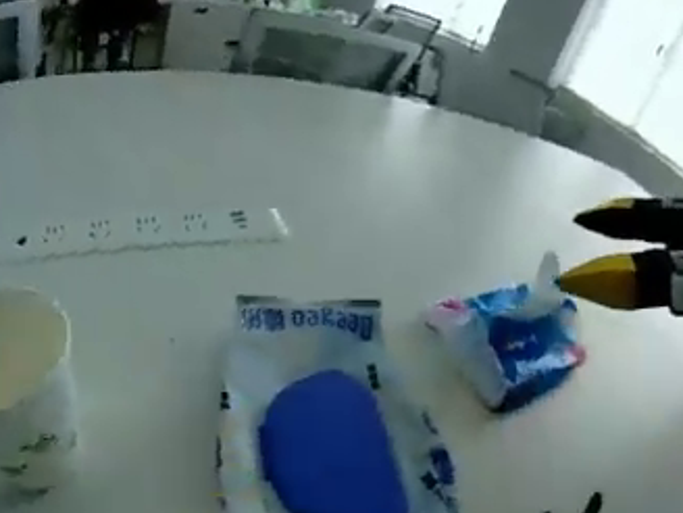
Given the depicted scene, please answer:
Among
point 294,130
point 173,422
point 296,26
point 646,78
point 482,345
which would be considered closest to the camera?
point 173,422

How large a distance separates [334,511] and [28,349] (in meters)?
0.165

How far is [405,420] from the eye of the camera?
24.8 cm

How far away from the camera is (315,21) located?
2.946ft

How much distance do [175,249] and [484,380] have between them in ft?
0.838

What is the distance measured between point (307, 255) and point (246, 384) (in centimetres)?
14.1

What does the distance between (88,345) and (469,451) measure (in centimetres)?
25.5

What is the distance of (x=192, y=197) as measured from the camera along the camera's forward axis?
0.396 metres

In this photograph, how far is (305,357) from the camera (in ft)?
0.880

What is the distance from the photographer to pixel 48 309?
6.73 inches

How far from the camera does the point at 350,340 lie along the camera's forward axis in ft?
0.928

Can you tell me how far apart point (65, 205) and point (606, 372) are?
51.9 cm

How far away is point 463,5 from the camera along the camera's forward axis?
3.057m

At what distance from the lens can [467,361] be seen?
0.996 feet

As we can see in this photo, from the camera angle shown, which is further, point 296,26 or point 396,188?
point 296,26

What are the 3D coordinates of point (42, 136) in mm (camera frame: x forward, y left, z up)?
(456, 380, 169)

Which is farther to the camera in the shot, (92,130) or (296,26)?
(296,26)

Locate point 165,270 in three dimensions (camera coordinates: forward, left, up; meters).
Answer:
(0.317, 0.133, -0.006)

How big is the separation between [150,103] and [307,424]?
0.530 meters

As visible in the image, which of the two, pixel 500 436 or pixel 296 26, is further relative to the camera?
pixel 296 26

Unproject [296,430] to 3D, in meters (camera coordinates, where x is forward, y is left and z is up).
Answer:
(0.221, 0.025, -0.091)

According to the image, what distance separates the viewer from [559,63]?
239.0 centimetres

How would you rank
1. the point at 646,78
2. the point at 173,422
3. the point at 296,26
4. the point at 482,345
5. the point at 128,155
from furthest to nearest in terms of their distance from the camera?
the point at 646,78, the point at 296,26, the point at 128,155, the point at 482,345, the point at 173,422
